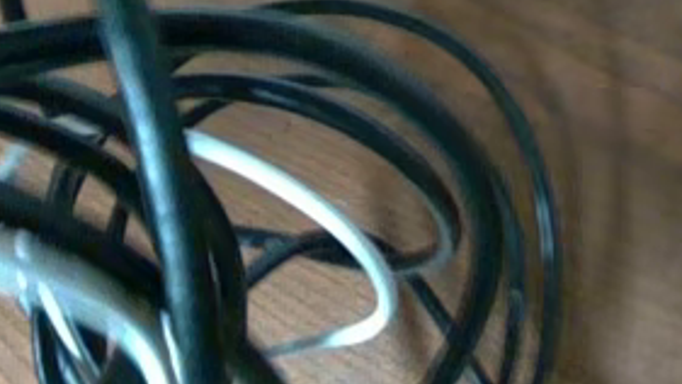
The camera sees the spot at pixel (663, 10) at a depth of 25.1 cm.
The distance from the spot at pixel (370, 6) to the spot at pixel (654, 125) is 10.9 cm.
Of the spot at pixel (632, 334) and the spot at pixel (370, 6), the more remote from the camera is the spot at pixel (370, 6).
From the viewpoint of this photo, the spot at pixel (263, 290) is 27.0 cm away.
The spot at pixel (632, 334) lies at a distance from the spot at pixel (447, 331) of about 5.3 cm.
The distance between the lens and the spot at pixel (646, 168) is 23.6 cm.
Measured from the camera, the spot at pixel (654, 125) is 24.0 cm away.
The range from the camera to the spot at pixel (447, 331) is 23.6 cm.
